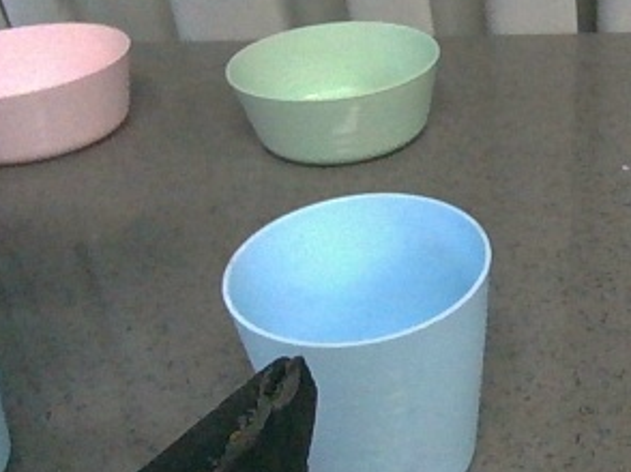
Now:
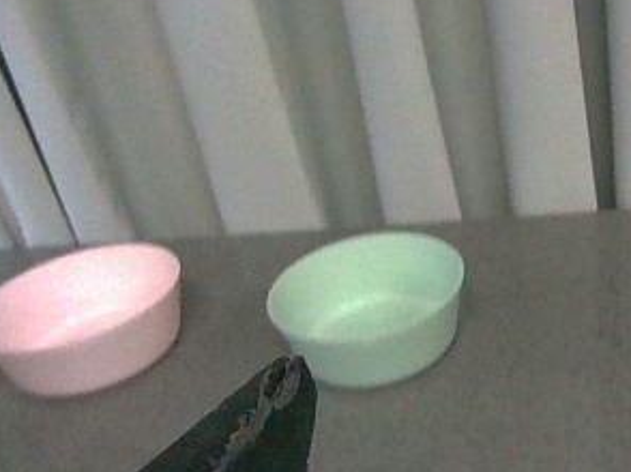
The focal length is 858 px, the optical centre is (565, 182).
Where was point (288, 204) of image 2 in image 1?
[249, 12]
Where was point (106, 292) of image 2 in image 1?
[47, 72]
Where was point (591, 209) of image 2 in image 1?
[570, 32]
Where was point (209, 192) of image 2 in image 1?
out of view
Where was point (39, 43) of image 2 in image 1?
out of view
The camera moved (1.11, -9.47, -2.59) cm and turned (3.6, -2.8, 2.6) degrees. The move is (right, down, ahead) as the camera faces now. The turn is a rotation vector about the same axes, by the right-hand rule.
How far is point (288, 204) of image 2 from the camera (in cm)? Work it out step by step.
Match in image 1: (249, 12)
Lens distortion: small
Without the rotation = (249, 12) rotated by (-3.6, 2.8, -2.6) degrees = (293, 83)
Shift in y = 83 − 204 = -121 px
Pixels from centre = 83 − 182 = -99 px
Depth = (focal length × move down − pixels from centre × move ahead) ÷ shift = (858 × (-9.47) − (-99) × (-2.59)) ÷ (-121) = (-8125.26 − 256.41) ÷ (-121) = -8381.67 ÷ (-121) = 69.3 cm
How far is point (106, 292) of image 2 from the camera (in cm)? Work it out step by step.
Match in image 1: (47, 72)
Lens distortion: small
Without the rotation = (47, 72) rotated by (-3.6, 2.8, -2.6) degrees = (102, 151)
Shift in y = 151 − 292 = -141 px
Pixels from centre = 151 − 182 = -31 px
Depth = (focal length × move down − pixels from centre × move ahead) ÷ shift = (858 × (-9.47) − (-31) × (-2.59)) ÷ (-141) = (-8125.26 − 80.29) ÷ (-141) = -8205.55 ÷ (-141) = 58.2 cm
